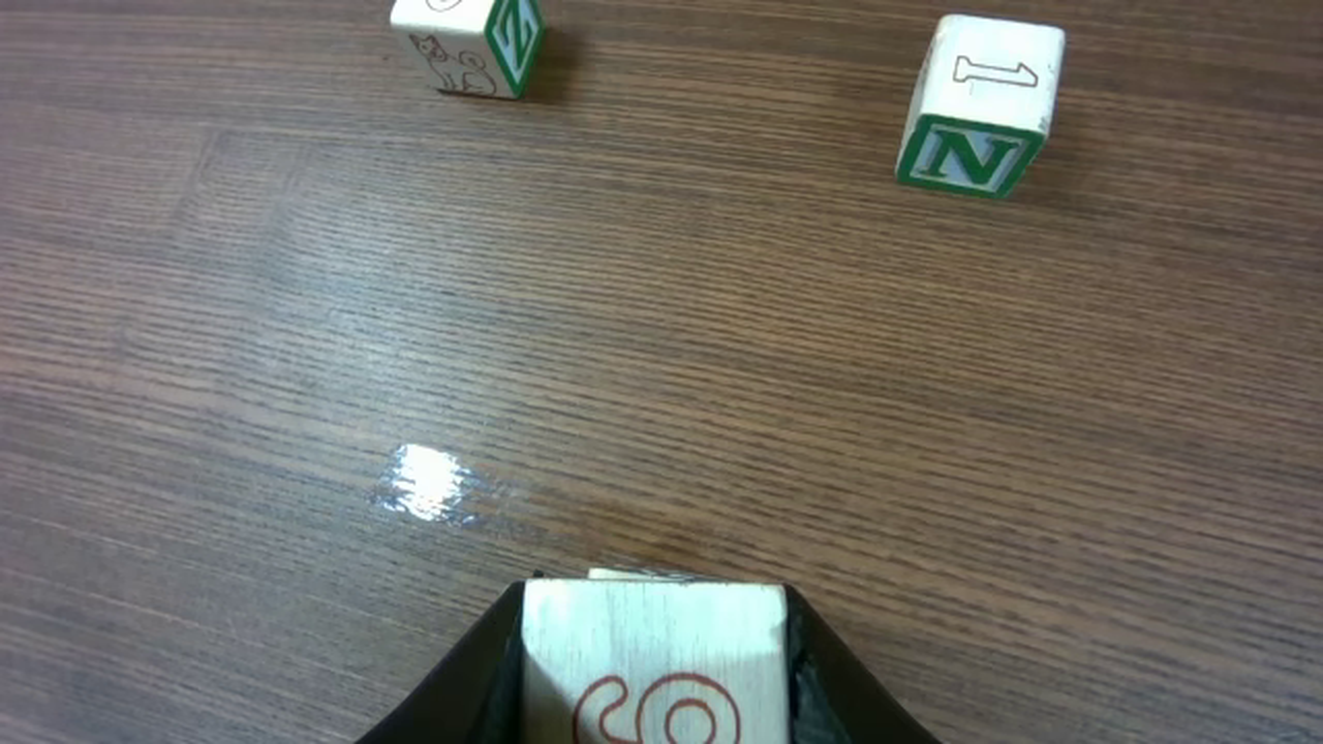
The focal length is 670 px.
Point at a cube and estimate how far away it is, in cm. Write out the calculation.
Position in the image: (985, 91)
Edge pixels: (914, 92), (1052, 120)
Span in pixels = sqrt((1052 - 914)**2 + (120 - 92)**2) = 141 px
True span ~ 3.2 cm
Depth = focal length * true span / span in pixels = 670 * 3.2 / 141 = 15.2 cm
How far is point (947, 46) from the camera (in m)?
0.167
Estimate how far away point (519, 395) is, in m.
0.187
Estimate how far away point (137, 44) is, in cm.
24.8
